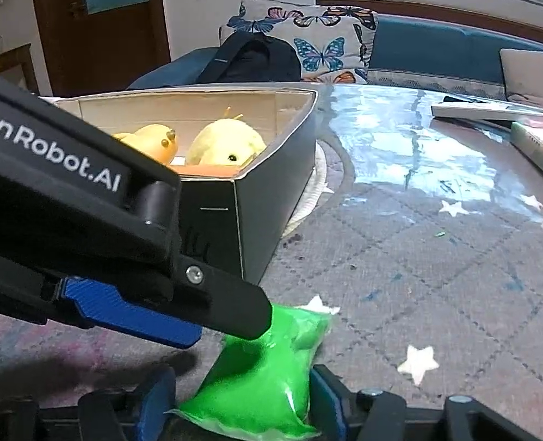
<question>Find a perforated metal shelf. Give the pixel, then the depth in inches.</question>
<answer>I don't see any perforated metal shelf in this image.</answer>
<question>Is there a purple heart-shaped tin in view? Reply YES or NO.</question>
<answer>NO</answer>
